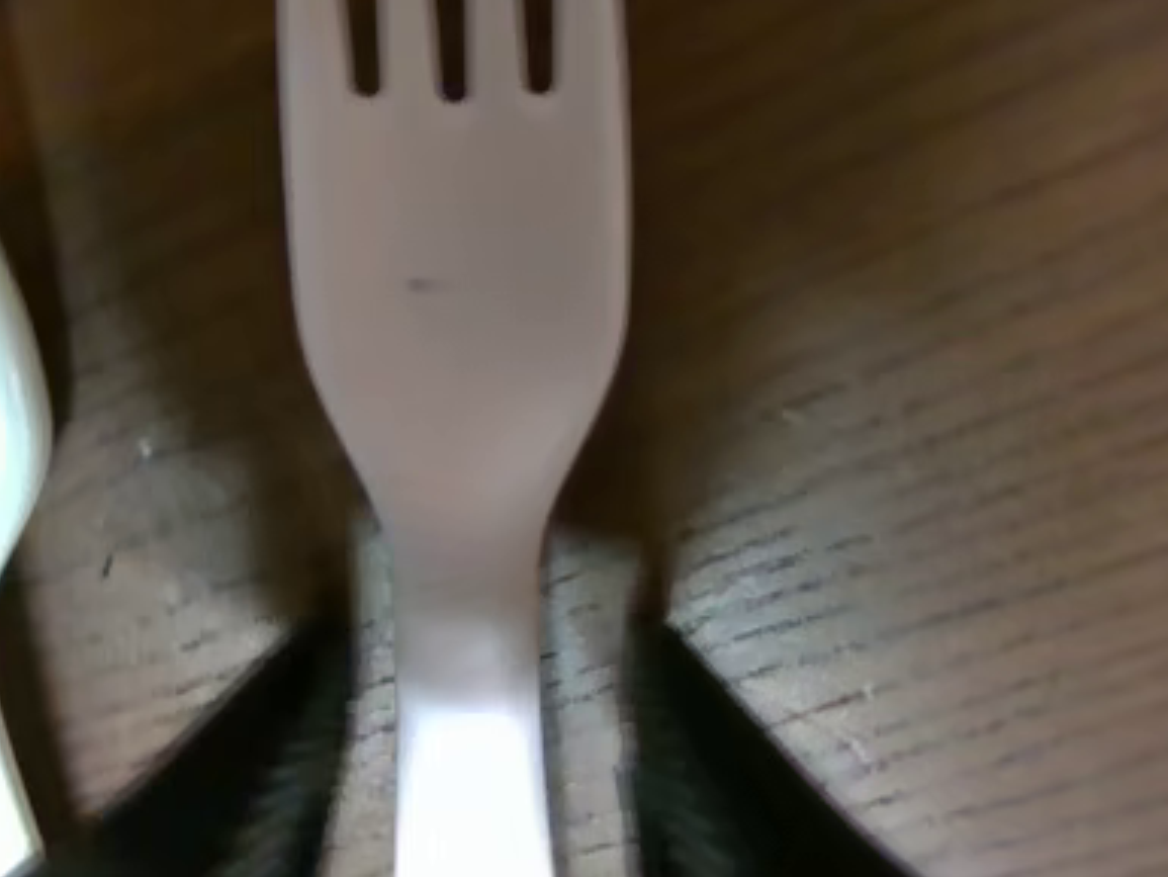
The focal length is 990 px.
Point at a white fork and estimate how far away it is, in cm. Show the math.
Location: (453, 195)
Opposite edges: (300, 338), (621, 332)
Span in the image = √((621 - 300)² + (338 - 332)²) = 321 px
Real span ≈ 2.7 cm
Distance = focal length × real span / span in the image = 990 × 2.7 / 321 = 8.3 cm
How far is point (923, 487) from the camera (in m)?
0.09
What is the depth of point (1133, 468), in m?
0.09
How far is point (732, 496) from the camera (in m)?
0.09
